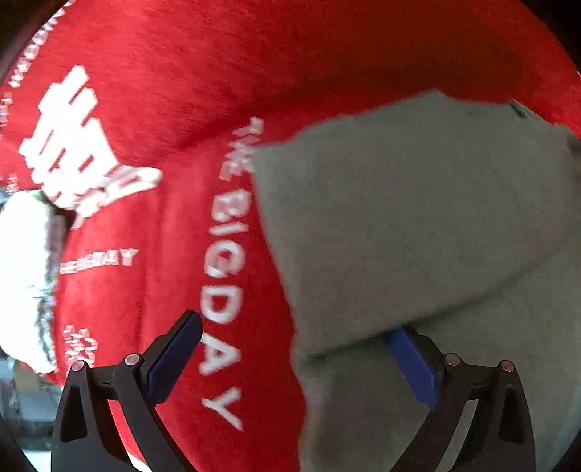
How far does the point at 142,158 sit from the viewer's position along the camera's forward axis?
0.771 ft

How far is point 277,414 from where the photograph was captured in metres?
0.11

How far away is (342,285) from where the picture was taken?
0.12 metres

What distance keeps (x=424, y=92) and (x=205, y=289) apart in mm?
270

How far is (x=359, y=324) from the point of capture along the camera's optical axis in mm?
106

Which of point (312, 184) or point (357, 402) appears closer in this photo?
point (357, 402)

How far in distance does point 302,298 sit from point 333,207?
59 millimetres

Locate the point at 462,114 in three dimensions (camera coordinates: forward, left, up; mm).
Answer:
(132, -156, 123)

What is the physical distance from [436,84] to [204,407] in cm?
36.4

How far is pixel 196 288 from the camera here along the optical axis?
0.17 meters

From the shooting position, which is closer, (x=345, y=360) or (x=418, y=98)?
(x=345, y=360)

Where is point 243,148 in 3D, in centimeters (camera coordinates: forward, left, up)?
(21.4, 5.1, 10.4)

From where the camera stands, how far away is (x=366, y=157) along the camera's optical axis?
143 mm

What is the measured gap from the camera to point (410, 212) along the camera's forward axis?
0.394 ft

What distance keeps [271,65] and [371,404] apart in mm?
253

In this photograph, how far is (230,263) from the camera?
162 millimetres
